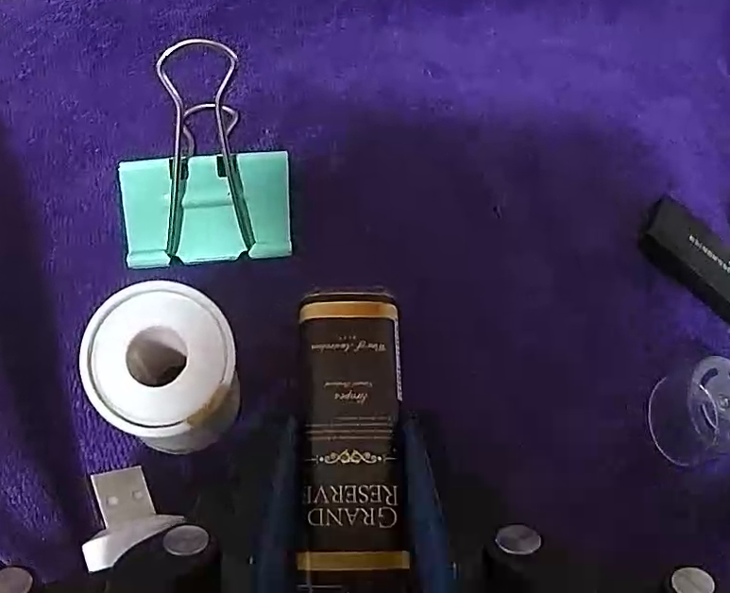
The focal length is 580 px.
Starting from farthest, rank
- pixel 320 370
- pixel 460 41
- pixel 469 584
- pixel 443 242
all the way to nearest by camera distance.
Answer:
pixel 460 41, pixel 443 242, pixel 320 370, pixel 469 584

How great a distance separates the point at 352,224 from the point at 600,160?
0.292 ft

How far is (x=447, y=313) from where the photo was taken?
0.480ft

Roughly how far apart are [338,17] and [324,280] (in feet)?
0.29

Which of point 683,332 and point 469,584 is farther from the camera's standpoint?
point 683,332

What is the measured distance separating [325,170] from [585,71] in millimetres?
113

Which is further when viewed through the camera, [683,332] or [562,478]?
[683,332]

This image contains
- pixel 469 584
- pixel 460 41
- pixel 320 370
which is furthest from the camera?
pixel 460 41

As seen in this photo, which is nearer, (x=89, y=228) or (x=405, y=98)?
(x=89, y=228)

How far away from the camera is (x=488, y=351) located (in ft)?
0.47

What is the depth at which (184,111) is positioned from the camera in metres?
0.16

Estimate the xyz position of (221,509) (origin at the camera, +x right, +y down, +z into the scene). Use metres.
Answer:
(-0.023, 0.035, 0.089)

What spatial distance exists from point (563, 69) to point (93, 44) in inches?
6.30

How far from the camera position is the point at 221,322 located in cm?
10.5

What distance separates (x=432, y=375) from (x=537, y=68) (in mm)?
122

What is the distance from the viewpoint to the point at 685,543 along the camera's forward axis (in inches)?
5.12

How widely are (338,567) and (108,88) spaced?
14.1 cm

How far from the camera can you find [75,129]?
14.6cm

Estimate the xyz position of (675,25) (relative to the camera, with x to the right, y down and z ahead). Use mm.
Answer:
(138, -118, 209)

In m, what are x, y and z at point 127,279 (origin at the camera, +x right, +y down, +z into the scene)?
(-0.059, -0.004, 0.136)

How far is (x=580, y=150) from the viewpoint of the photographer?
0.18 meters

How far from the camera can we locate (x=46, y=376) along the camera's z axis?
0.397 ft

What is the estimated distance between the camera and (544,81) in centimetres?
18.9
